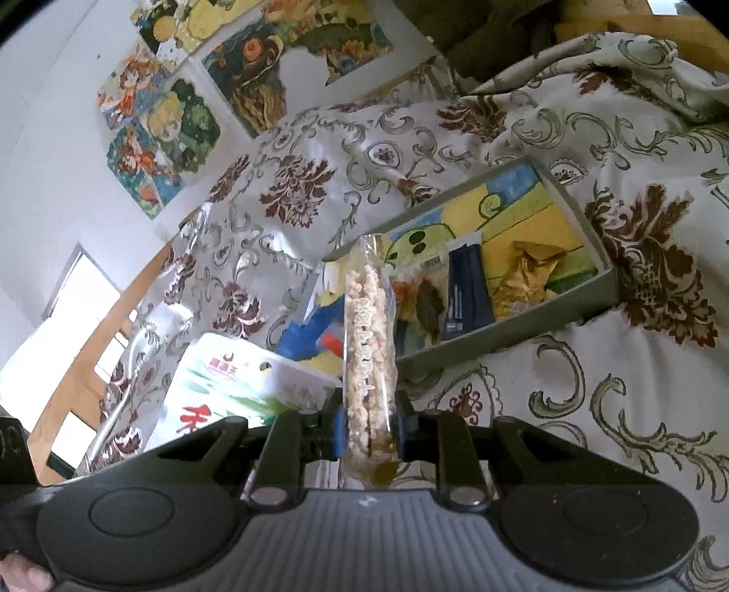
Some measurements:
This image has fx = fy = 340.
(1) Tell me the distance between the point at (x=264, y=72) and the grey box seen at (x=501, y=337).
(a) 106cm (b) 169cm
Solution: (a) 106cm
(2) Tell me the distance between the point at (x=630, y=438) and the point at (x=447, y=318).
(a) 18cm (b) 32cm
Solution: (a) 18cm
(3) Tell me the distance between the point at (x=438, y=386) and the point at (x=96, y=399).
(a) 75cm (b) 49cm
Solution: (a) 75cm
(4) Tell me the distance between the point at (x=324, y=448) and the point at (x=214, y=322).
(a) 58cm (b) 40cm
Solution: (a) 58cm
(5) The point at (x=214, y=322) vs the grey box seen at (x=501, y=337): is the first one farther from the camera?
(a) No (b) Yes
Solution: (b) Yes
(6) If I'm looking through this camera, how far away is the point at (x=447, y=318)?
(a) 14cm (b) 29cm
Solution: (b) 29cm
